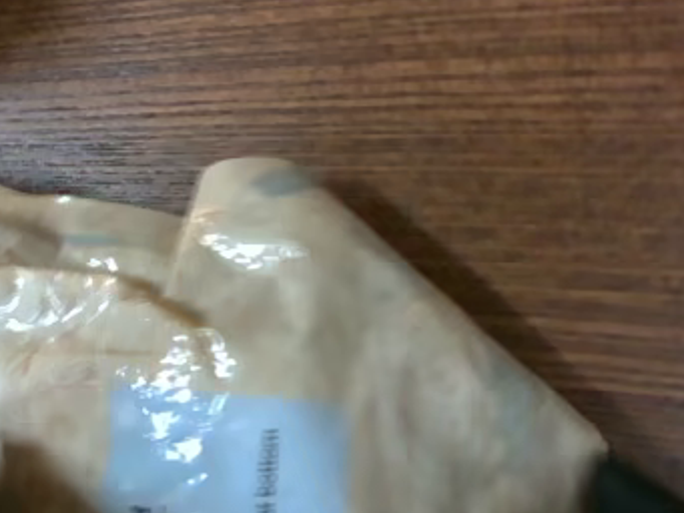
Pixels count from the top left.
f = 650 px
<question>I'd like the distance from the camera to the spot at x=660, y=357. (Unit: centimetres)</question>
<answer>10.4 centimetres</answer>
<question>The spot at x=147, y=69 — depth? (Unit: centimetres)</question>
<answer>12.3 centimetres</answer>
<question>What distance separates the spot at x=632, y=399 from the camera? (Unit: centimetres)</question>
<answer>10.4 centimetres</answer>
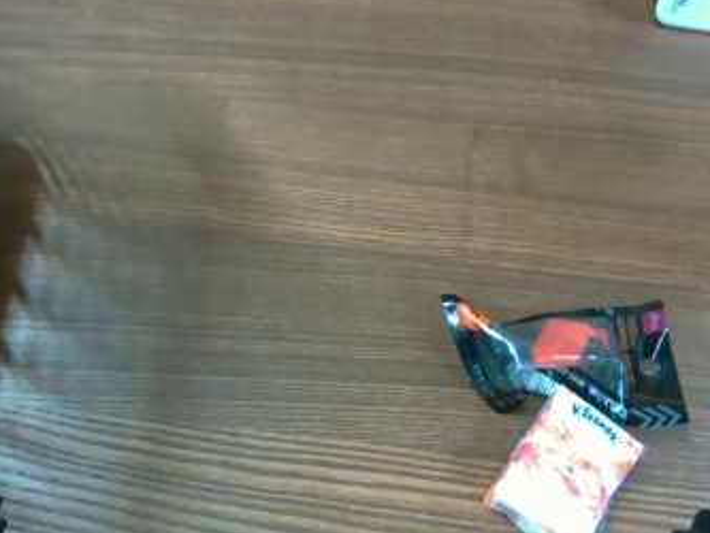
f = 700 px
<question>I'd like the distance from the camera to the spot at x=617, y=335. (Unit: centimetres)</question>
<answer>39.7 centimetres</answer>
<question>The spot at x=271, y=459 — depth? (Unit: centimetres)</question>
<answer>36.4 centimetres</answer>
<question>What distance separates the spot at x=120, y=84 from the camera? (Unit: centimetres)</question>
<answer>46.3 centimetres</answer>
